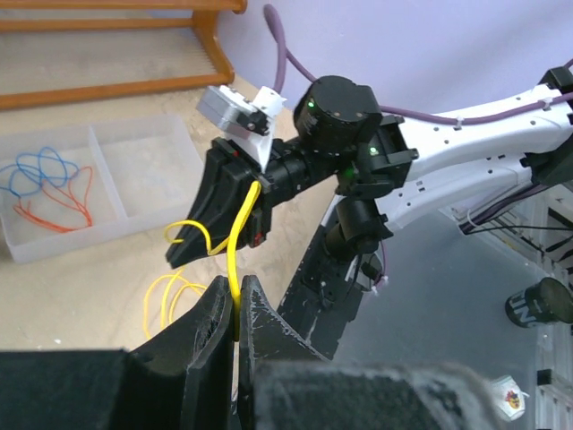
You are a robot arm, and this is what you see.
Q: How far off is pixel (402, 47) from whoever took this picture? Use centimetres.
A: 70.5 cm.
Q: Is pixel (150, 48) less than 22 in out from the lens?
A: No.
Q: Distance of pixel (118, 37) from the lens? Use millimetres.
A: 741 mm.
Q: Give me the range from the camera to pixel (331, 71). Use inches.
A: 31.0 in.
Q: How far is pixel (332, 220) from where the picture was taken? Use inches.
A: 29.0 in.
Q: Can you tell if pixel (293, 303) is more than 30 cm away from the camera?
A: Yes.
